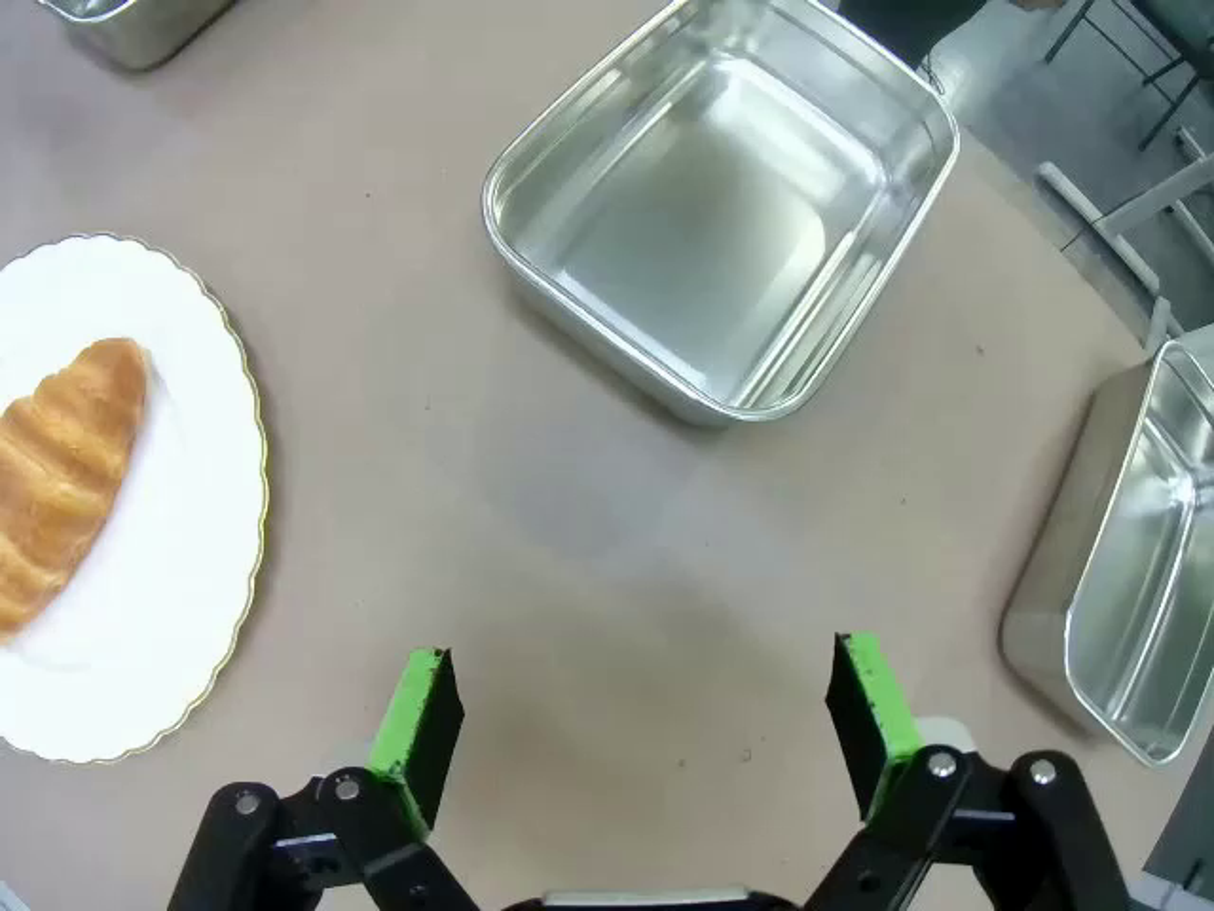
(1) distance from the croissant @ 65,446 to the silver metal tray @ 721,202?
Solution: about 28.2 cm
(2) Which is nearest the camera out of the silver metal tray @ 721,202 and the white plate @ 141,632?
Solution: the white plate
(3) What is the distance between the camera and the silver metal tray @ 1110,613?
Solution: about 28.0 cm
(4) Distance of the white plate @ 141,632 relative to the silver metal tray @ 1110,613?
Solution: about 44.3 cm
